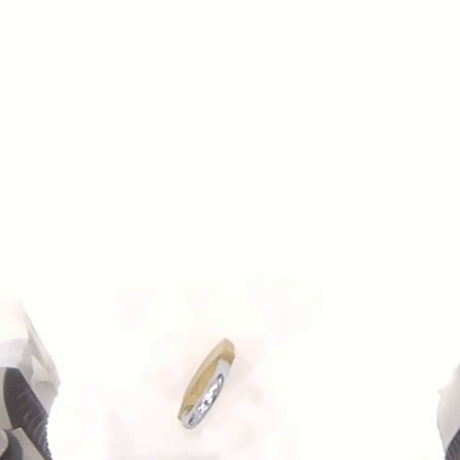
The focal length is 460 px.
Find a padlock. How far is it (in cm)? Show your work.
Location: (206, 392)
Endpoints: (183, 424), (232, 342)
Span in the image = sqrt((232 - 183)^2 + (424 - 342)^2) = 96 px
Physical span ≈ 5.5 cm
Depth = focal length * physical span / span in the image = 460 * 5.5 / 96 = 26.4 cm
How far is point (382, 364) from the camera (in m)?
0.285
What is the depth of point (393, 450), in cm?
28.7
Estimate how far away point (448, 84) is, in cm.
28.1
